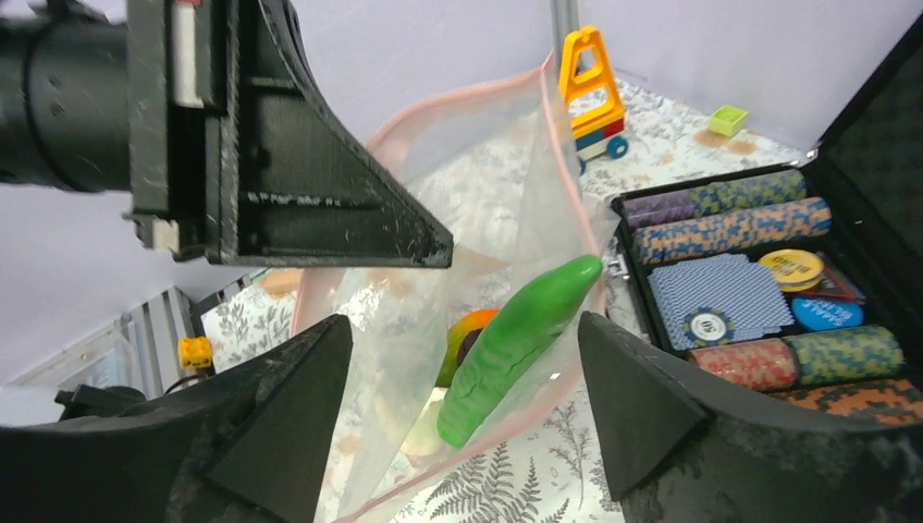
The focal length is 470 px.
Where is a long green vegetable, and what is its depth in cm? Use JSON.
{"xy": [520, 332], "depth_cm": 17.6}
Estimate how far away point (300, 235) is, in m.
0.173
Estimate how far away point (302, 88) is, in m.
0.156
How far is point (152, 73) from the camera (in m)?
0.136
